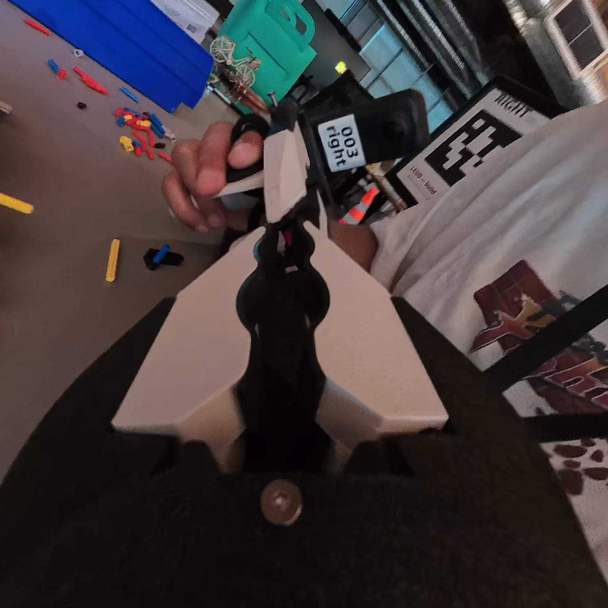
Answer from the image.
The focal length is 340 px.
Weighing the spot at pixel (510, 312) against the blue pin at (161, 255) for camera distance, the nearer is the blue pin at (161, 255).
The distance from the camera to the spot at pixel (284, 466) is 0.200 metres.
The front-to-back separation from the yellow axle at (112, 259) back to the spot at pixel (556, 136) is 0.127 metres.
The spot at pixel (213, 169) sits 0.179 metres from the camera.
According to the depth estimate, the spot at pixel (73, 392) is 0.069 metres from the camera.
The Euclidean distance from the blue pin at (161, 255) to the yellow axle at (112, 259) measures 0.033 metres.
